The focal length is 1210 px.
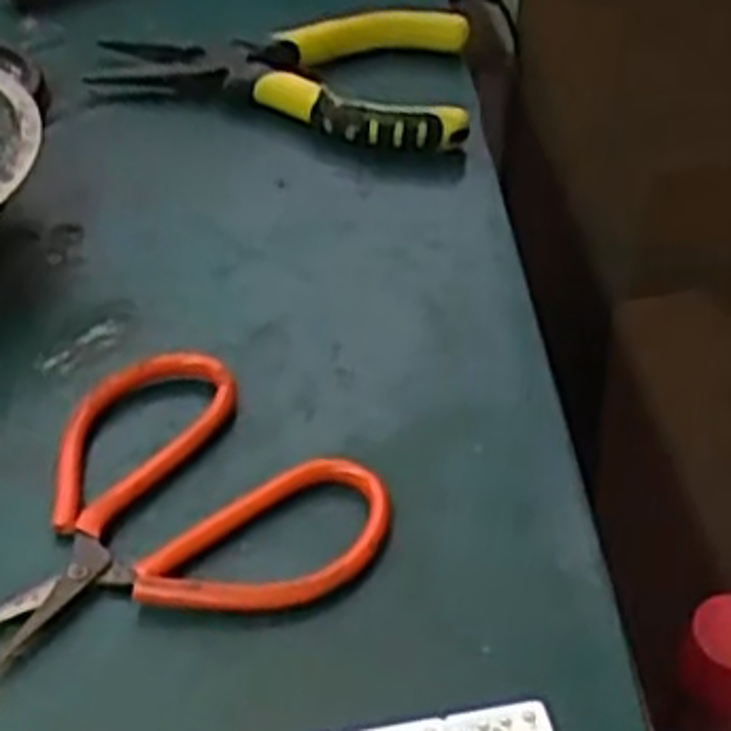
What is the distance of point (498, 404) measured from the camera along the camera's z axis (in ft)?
1.217

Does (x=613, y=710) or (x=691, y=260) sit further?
(x=691, y=260)

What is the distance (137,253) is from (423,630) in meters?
0.179

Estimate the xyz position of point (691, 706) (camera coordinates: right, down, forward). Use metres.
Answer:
(0.235, 0.245, 0.857)

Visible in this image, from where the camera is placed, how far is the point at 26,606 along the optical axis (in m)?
0.312

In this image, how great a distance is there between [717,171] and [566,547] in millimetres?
508

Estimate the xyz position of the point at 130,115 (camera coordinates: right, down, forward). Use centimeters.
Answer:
(-9.1, -9.6, 47.7)

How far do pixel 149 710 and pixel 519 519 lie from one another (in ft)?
0.388

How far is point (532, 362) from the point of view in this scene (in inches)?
15.11

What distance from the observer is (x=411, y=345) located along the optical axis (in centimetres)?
39.4

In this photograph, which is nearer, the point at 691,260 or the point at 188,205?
the point at 188,205

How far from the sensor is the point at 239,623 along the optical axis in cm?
31.3

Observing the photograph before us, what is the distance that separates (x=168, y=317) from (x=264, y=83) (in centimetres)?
11.7

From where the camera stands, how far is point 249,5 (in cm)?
54.9

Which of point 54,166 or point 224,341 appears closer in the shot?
point 224,341

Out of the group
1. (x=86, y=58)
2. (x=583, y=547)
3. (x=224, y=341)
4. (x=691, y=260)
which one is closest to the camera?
(x=583, y=547)

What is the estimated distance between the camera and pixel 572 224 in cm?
82.7

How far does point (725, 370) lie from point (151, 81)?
566mm

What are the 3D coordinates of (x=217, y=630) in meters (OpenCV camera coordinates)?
(-0.039, 0.069, 0.311)

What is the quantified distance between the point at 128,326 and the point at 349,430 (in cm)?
8.6

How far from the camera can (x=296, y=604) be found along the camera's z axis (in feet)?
1.038

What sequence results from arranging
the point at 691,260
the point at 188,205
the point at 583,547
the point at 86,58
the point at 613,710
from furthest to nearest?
the point at 691,260 > the point at 86,58 > the point at 188,205 > the point at 583,547 > the point at 613,710

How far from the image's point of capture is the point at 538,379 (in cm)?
37.9
